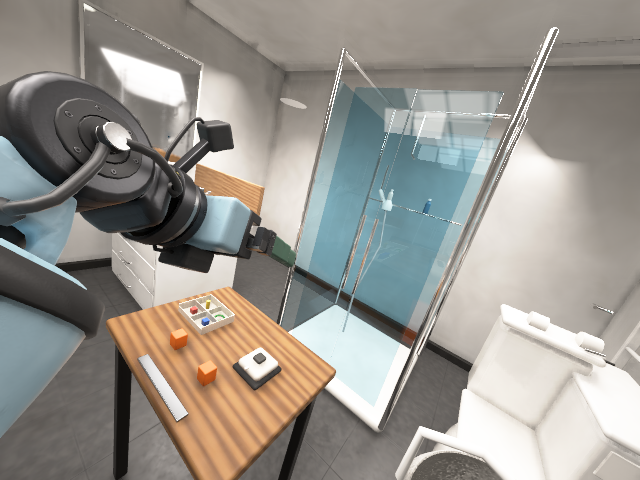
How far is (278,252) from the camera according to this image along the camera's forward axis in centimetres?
26.4

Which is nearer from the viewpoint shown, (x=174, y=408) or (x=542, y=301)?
(x=174, y=408)

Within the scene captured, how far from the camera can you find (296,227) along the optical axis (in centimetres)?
350.6

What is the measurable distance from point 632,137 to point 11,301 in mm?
2888

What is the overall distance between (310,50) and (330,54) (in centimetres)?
23.1

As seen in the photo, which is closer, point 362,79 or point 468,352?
point 468,352

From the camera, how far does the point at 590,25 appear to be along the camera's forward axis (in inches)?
56.15

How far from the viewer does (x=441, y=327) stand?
2.476 meters

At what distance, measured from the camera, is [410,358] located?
1.314m

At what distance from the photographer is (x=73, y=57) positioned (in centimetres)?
186.0

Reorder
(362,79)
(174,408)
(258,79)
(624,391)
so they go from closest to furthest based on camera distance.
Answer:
(174,408), (624,391), (362,79), (258,79)

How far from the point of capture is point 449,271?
1168mm

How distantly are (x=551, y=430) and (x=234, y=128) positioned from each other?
379.2 cm

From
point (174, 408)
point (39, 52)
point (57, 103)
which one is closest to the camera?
point (57, 103)

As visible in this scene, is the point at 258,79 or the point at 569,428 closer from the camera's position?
the point at 569,428

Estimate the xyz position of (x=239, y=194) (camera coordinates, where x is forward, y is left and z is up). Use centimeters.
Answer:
(231.7, 79.0, 44.6)

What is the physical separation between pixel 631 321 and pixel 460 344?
116.2 centimetres

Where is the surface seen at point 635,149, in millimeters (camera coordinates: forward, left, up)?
(1657, -2213, 635)

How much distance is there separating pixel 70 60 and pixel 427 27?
2.784 m

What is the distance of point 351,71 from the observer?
2812mm

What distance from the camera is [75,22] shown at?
180.9 centimetres

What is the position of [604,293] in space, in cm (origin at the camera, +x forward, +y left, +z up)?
(179.7, -216.4, -40.7)

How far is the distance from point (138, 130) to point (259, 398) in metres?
0.777
